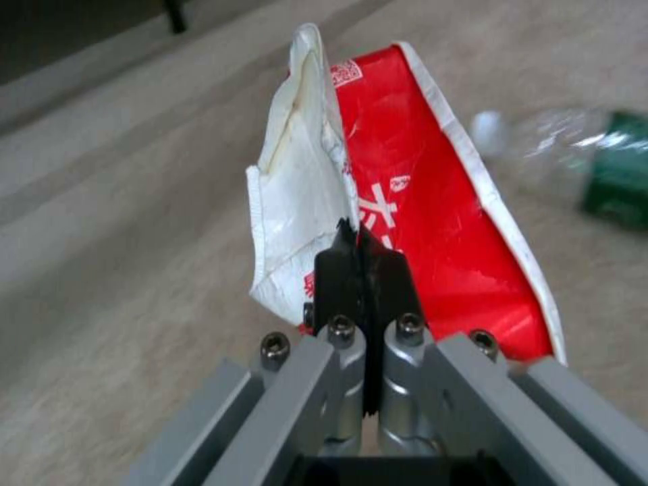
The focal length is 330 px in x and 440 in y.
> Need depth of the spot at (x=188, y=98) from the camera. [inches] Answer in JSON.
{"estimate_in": 16.1}
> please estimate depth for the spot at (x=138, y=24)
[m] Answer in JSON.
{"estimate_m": 0.555}
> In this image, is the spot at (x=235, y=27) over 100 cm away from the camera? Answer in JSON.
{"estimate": false}
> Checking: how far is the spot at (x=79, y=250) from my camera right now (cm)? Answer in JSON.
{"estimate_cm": 28.3}
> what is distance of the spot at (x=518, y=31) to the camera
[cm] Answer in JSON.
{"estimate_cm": 40.2}
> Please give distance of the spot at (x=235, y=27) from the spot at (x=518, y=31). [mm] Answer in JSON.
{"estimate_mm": 399}
